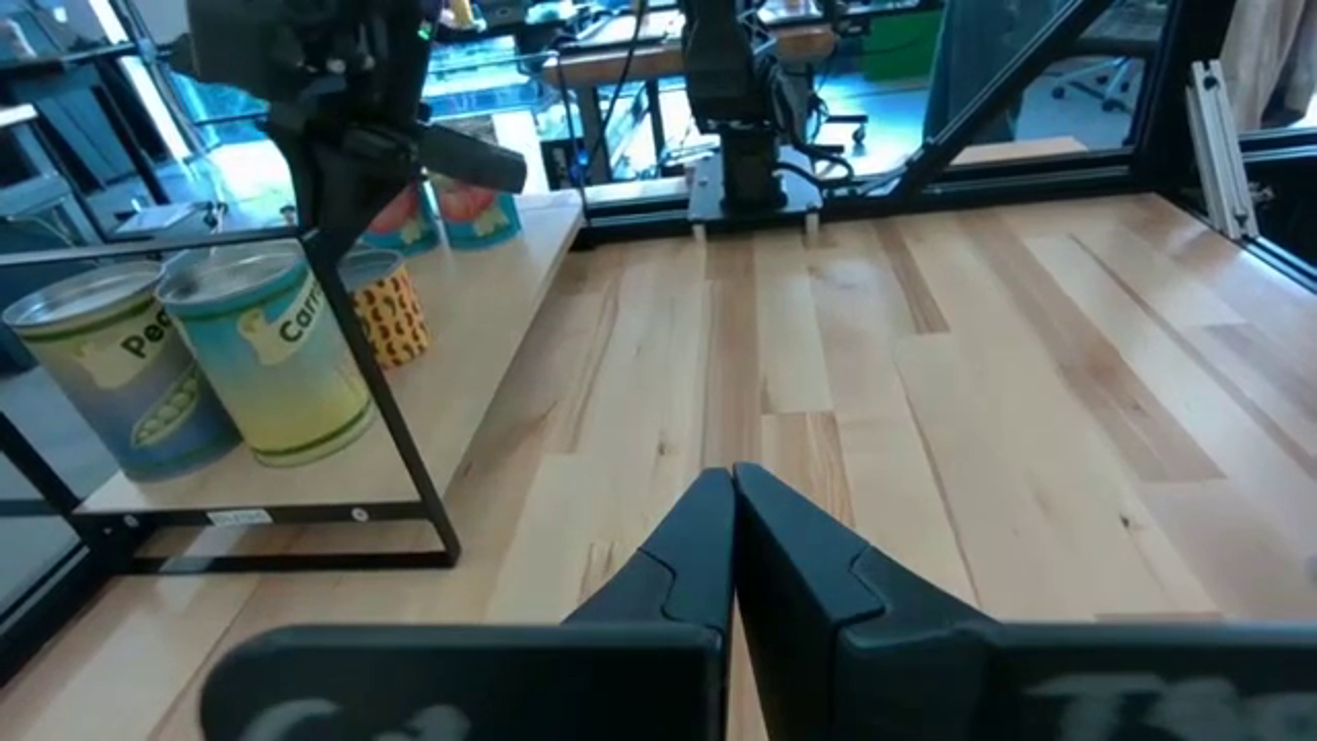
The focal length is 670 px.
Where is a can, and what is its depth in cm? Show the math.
Location: (93, 326)
Endpoints: (74, 276), (166, 476)
Apparent size = sqrt((166 - 74)^2 + (476 - 276)^2) = 220 px
True size ≈ 11.1 cm
Distance = focal length * true size / apparent size = 670 * 11.1 / 220 = 33.8 cm
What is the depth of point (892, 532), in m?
0.32
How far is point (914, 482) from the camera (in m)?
0.35
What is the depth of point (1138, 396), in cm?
38.0
